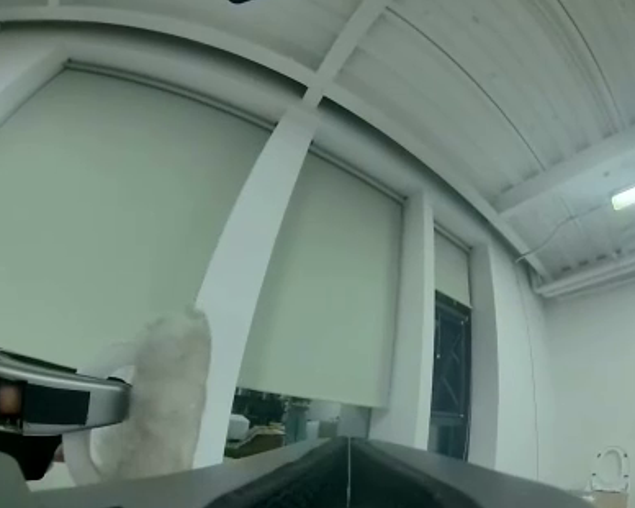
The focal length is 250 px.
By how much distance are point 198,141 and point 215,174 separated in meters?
0.246

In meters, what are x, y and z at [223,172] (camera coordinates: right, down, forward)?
(-0.486, -0.428, 1.289)

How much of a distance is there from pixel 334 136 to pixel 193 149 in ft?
2.723

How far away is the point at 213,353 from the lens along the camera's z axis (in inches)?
30.04

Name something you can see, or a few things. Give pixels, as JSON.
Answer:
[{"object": "brush", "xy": [157, 395]}]

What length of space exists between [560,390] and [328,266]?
2.836 metres

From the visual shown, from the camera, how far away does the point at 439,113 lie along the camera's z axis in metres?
1.548

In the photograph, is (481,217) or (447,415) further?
(481,217)

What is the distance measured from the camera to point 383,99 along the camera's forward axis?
5.176ft

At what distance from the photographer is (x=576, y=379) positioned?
150.3 cm

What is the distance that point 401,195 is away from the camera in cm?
183.2

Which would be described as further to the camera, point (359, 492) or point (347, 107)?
point (347, 107)

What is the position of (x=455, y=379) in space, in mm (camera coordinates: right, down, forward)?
(1060, 930, 1535)

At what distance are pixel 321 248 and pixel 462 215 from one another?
4.262ft

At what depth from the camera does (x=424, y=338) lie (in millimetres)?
1130

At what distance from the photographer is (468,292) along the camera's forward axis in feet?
6.063

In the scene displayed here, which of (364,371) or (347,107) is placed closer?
(364,371)

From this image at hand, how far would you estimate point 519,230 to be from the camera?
6.859ft
